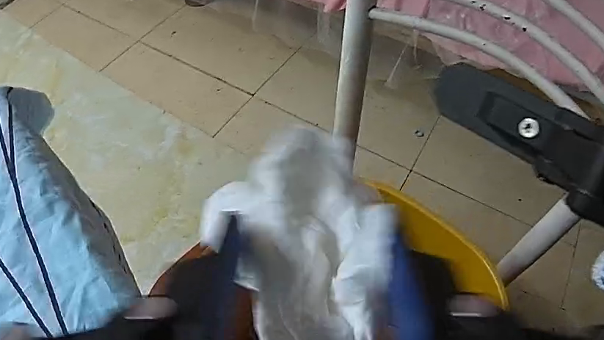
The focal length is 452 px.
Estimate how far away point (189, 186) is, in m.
1.087
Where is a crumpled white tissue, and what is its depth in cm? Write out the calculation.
Position in the image: (306, 258)
Edges: (252, 292), (394, 209)
Apparent size = √((394 − 252)² + (292 − 209)²) = 164 px
Physical size ≈ 4.7 cm
Depth = focal length × physical size / apparent size = 452 × 4.7 / 164 = 13.0 cm
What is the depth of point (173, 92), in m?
1.306
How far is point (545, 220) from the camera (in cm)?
43.1
